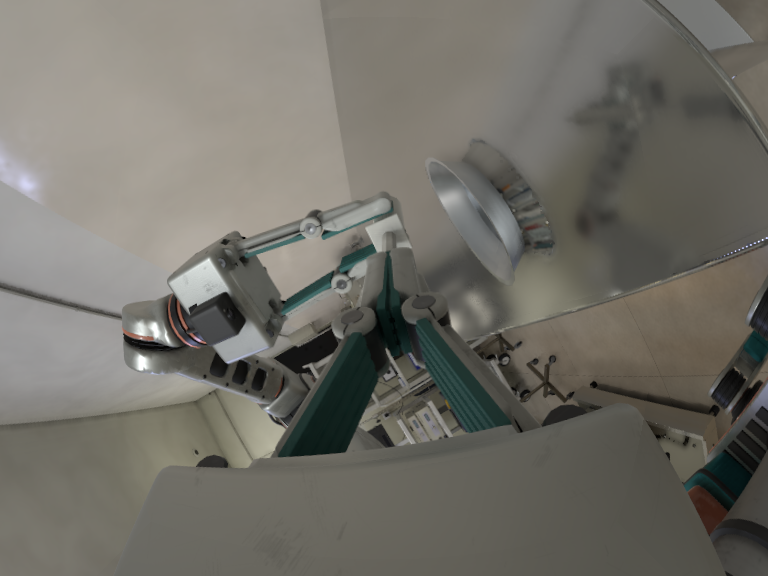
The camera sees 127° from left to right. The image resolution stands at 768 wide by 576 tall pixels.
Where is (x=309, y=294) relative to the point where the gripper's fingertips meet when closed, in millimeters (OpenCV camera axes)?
(-66, 8, 105)

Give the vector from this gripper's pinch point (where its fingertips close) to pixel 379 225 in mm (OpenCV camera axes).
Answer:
(-8, -40, 58)

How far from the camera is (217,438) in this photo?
3.373 meters

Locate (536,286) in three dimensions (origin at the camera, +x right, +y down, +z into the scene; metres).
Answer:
(0.189, -0.002, 0.399)

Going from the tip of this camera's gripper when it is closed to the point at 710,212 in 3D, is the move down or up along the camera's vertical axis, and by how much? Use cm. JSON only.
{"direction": "up", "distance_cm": 4.4}

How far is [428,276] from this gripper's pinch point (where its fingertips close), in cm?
68.9

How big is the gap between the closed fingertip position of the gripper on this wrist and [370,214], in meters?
0.090

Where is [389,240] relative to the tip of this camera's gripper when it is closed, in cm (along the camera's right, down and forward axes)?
(-0.2, -2.8, 4.4)

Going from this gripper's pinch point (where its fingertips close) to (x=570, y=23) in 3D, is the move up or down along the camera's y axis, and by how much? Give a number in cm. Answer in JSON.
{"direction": "up", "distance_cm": 17.1}

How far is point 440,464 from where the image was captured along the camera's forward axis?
0.156ft

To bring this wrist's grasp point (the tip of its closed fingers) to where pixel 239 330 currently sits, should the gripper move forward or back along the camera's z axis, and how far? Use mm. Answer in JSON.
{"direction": "forward", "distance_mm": 80}

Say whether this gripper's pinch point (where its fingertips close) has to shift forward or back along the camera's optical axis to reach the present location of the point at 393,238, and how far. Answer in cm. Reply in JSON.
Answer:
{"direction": "forward", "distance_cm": 4.9}

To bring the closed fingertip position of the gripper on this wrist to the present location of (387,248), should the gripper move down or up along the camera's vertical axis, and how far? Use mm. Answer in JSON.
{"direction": "up", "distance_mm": 21}

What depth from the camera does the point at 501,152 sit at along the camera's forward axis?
320mm

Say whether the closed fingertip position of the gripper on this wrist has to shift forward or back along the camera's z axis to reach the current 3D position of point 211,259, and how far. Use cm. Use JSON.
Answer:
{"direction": "forward", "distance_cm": 7.1}

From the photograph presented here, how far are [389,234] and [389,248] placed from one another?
26 millimetres

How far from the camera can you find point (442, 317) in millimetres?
120
